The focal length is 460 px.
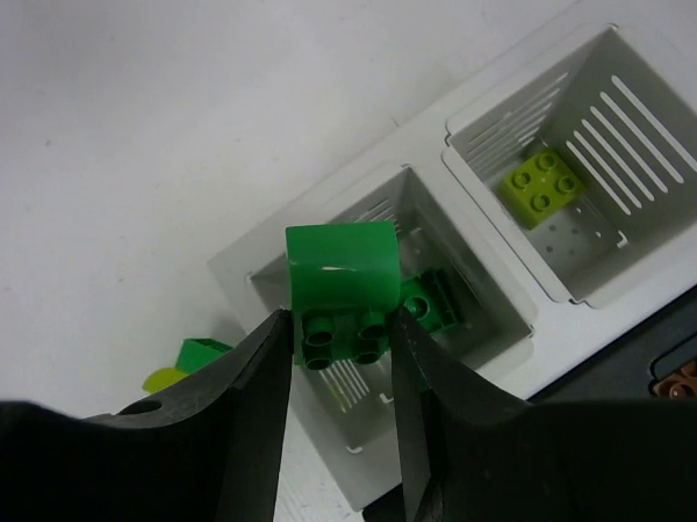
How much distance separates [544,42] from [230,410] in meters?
0.17

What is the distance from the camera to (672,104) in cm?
16.2

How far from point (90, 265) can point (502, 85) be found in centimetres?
30.7

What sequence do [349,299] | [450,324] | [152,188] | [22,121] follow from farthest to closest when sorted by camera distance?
1. [22,121]
2. [152,188]
3. [450,324]
4. [349,299]

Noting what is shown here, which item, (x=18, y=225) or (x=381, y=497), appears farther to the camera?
(x=18, y=225)

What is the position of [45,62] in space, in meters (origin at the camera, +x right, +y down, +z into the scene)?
(-0.248, -0.163, 0.377)

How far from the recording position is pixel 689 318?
146mm

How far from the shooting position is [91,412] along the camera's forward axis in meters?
0.32

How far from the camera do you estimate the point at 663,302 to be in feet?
0.49

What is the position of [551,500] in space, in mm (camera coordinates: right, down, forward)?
(16, 18, 35)

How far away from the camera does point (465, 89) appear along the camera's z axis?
172 mm

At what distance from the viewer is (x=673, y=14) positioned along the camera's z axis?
290 mm

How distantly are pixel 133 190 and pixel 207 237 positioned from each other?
0.238ft

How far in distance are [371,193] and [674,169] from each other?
0.12 meters

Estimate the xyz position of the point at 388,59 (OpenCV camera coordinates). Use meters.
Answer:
(0.028, -0.142, 0.321)

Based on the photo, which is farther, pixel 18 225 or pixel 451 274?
pixel 18 225

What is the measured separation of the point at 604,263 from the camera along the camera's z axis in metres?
0.22

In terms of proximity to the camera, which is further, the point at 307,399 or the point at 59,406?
the point at 59,406

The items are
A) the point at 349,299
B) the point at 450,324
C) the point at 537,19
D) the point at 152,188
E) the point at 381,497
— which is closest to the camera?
the point at 349,299

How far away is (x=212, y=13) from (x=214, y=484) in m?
0.38

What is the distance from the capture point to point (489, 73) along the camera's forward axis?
17.1cm

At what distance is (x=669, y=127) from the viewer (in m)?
0.17

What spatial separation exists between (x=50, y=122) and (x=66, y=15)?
0.10m
